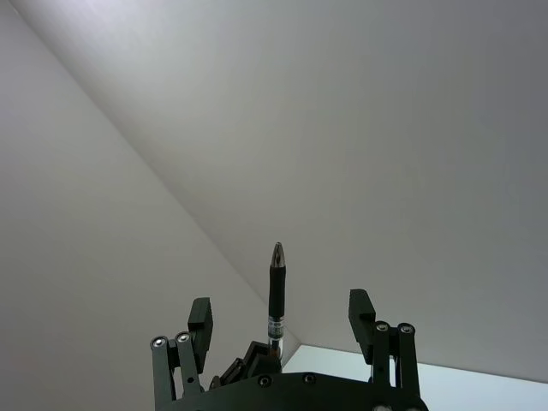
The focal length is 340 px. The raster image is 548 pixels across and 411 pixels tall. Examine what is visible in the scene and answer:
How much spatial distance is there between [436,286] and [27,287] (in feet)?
2.788

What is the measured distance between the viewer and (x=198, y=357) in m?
0.150

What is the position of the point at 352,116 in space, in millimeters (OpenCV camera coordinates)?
(86, -95, 358)

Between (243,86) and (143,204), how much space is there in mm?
634

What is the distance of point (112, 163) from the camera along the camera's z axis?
3.161 feet

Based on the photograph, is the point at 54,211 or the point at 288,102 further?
the point at 54,211

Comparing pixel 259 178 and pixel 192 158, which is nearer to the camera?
pixel 259 178

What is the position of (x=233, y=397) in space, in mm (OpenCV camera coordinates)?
(-12, 63, 109)

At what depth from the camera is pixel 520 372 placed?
425mm

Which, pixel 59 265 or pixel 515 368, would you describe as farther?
pixel 59 265

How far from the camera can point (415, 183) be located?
1.167 feet

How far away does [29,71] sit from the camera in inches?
35.02

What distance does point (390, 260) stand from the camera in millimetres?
464

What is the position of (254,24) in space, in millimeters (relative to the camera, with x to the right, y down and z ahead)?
(-18, -198, 366)

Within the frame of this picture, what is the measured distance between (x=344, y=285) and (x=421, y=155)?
330 mm

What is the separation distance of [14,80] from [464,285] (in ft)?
3.635

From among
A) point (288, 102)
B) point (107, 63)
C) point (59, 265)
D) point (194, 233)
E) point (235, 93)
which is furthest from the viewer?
point (194, 233)

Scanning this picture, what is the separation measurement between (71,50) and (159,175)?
36.5cm

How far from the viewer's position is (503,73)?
245 millimetres

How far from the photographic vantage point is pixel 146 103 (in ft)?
2.280

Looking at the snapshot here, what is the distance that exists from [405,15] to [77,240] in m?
0.873

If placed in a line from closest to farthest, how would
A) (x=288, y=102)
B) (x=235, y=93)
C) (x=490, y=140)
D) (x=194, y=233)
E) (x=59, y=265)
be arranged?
(x=490, y=140)
(x=288, y=102)
(x=235, y=93)
(x=59, y=265)
(x=194, y=233)

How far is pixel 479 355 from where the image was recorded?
1.504 ft
